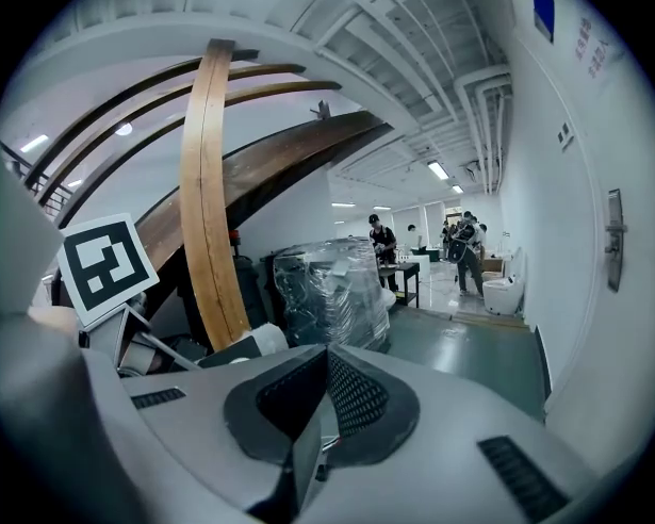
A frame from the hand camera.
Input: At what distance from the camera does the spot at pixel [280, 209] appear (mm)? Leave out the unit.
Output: 2003
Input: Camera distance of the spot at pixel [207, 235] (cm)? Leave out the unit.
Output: 44.8
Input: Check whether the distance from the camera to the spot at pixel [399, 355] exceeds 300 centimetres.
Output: no
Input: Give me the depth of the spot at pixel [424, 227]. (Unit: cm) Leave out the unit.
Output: 430.6
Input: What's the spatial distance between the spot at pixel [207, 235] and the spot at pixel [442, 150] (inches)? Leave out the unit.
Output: 138.3
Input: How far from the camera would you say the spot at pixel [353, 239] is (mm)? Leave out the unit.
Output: 1057
